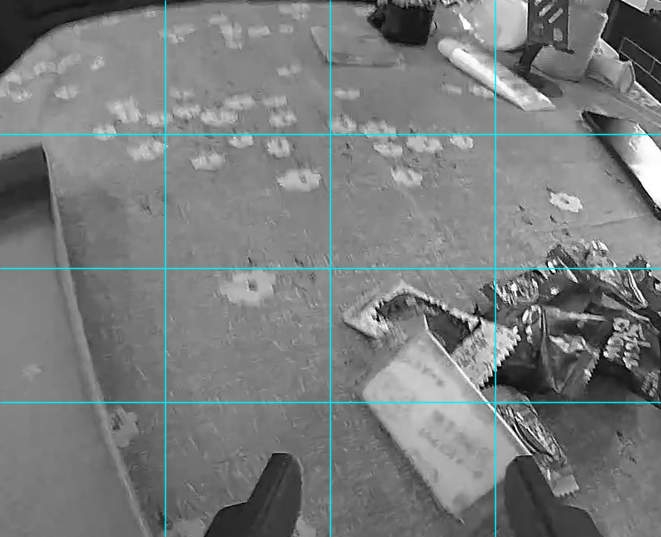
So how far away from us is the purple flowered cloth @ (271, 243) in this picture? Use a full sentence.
Relative to the camera, the purple flowered cloth @ (271, 243) sits at a depth of 9.8 in.
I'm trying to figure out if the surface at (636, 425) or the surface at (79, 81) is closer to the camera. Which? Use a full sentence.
Of the surface at (636, 425) and the surface at (79, 81), the shallower in depth is the surface at (636, 425).
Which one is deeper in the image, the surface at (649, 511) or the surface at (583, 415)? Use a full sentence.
As for the surface at (583, 415) and the surface at (649, 511), the farther away is the surface at (583, 415).
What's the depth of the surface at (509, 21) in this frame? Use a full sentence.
The depth of the surface at (509, 21) is 19.9 in.
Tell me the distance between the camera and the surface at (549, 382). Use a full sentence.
As far as I can tell, the surface at (549, 382) is 6.5 in from the camera.
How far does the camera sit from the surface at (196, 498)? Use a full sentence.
Along the camera's viewing axis, the surface at (196, 498) is 6.0 in out.
